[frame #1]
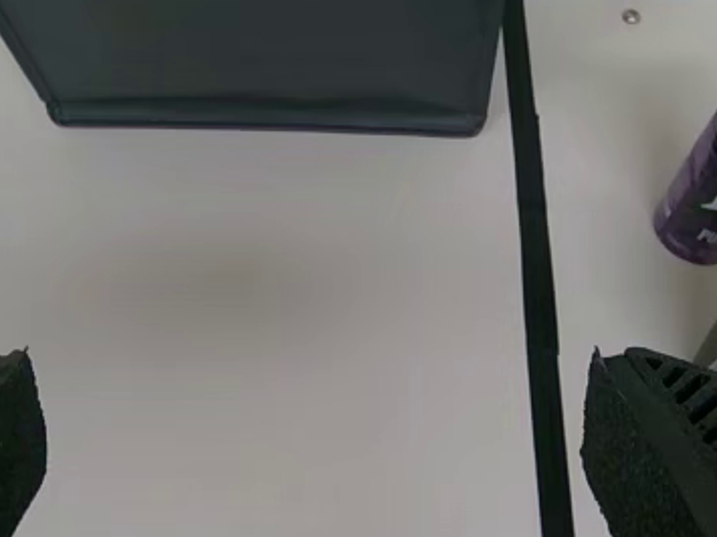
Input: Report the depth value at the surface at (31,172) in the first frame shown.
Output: About 52.9cm.
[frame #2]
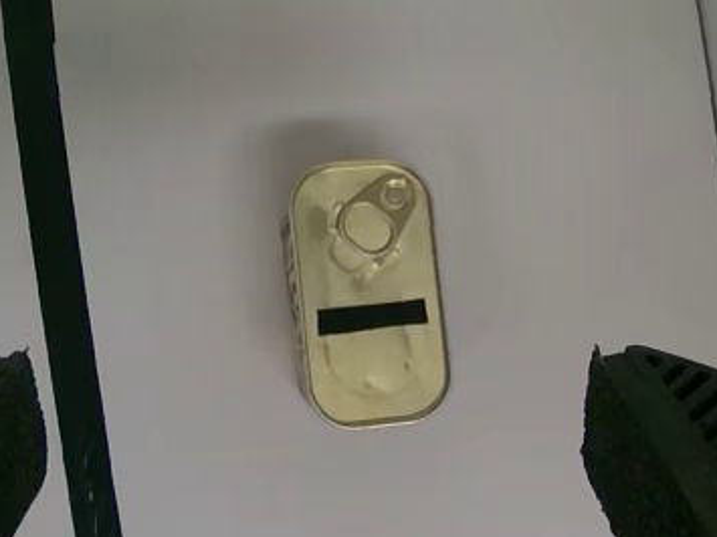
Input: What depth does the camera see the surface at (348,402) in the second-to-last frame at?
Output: About 45.2cm.
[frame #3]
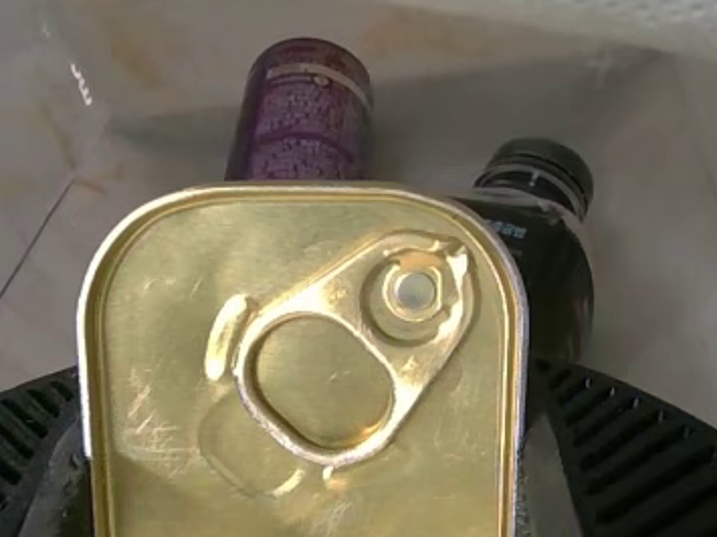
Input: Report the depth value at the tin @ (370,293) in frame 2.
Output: About 30.4cm.
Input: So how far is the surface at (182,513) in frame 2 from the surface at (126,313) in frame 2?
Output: About 8.6cm.
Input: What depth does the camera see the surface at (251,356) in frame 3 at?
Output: About 9.6cm.
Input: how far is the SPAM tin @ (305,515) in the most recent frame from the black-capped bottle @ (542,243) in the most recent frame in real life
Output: About 15.6cm.
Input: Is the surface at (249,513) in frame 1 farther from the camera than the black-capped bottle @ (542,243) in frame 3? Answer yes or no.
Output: Yes.
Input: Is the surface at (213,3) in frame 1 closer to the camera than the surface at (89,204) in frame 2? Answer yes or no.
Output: No.
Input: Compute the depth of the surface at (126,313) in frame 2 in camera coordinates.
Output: About 32.9cm.
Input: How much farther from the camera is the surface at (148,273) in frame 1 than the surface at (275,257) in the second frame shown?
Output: 14.9cm.
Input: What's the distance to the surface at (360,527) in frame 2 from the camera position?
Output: About 33.7cm.
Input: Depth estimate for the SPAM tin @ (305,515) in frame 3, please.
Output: About 9.6cm.
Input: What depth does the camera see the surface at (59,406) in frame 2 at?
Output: About 32.0cm.
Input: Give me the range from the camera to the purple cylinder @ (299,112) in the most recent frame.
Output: About 31.5cm.
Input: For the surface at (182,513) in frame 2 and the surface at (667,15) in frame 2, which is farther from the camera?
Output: The surface at (667,15) in frame 2.
